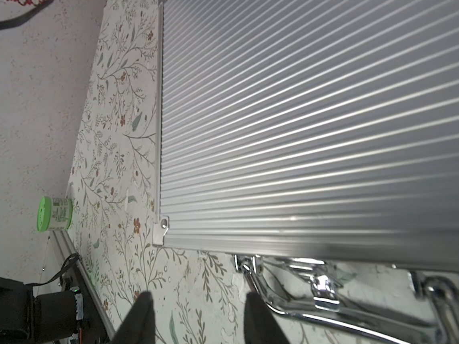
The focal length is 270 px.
Prompt: To aim at the handle, must I shift up or down in what my camera sees?
Response: Down.

Prompt: How far do I shift left or right to line up with the handle in centimetres?
Response: 9.4 cm to the right.

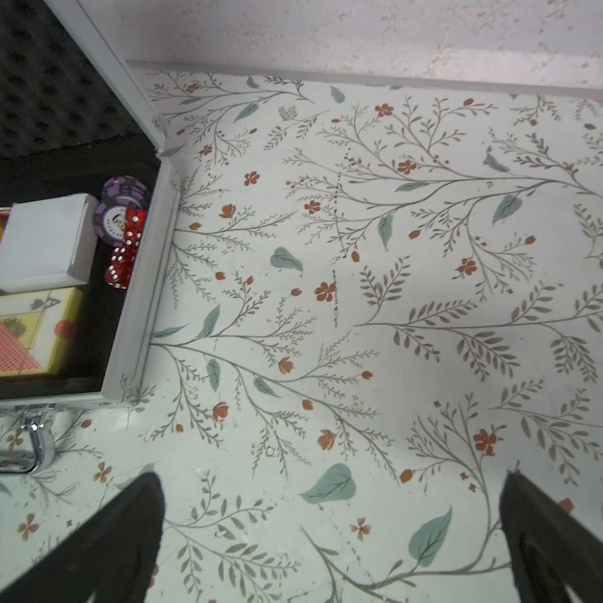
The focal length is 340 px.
Prompt: How far do I shift left or right to line up with the white box at (46, 251) in centimetres?
Response: 24.8 cm to the left.

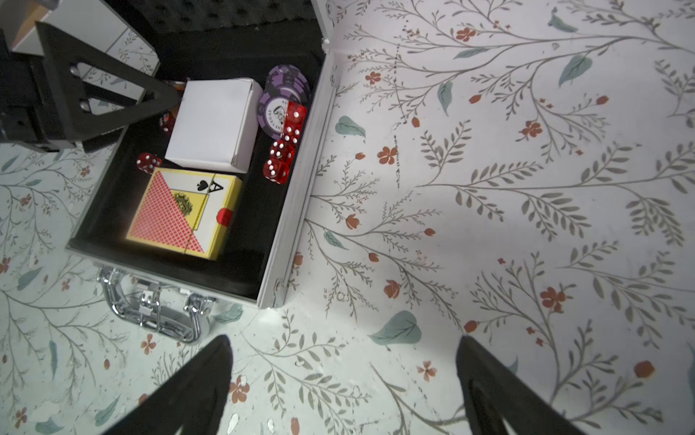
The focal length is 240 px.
Prompt: How far do I shift left or right to line up with the white box at (215, 127) in centimetres?
Response: 11.4 cm to the left.

